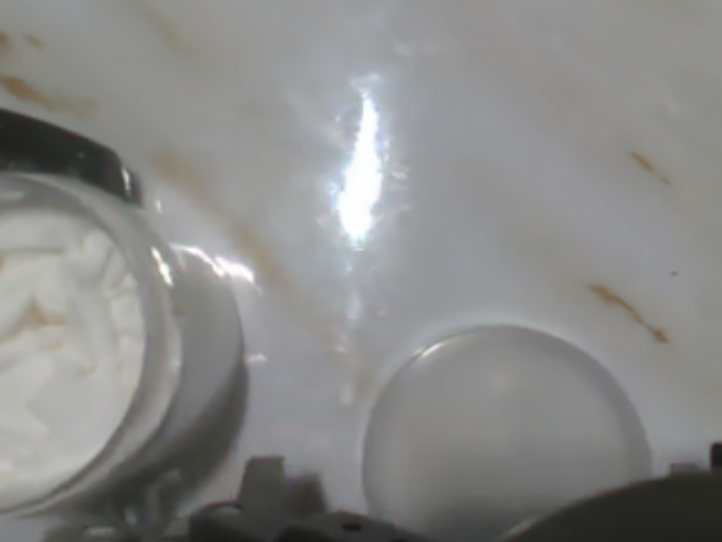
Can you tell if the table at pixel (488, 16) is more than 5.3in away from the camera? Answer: yep
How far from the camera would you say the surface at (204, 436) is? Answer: 0.252m
